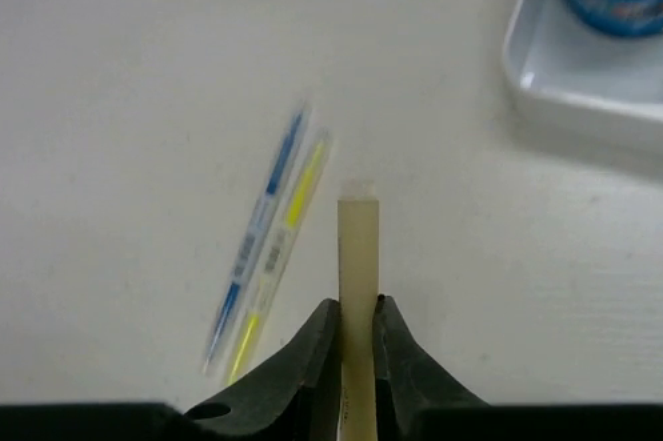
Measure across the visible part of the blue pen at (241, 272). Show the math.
Physical size ≈ 14.7 cm
Edge pixels: (205, 370), (302, 108)
Size in pixels = √((302 - 205)² + (370 - 108)²) = 279 px
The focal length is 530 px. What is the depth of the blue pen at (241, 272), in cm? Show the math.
Depth = focal length × physical size / size in pixels = 530 × 14.7 / 279 = 27.9 cm
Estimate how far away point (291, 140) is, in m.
0.273
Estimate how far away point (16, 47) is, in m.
0.347
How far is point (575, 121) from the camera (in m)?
0.209
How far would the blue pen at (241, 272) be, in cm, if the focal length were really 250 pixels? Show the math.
Depth = focal length × physical size / size in pixels = 250 × 14.7 / 279 = 13.2 cm
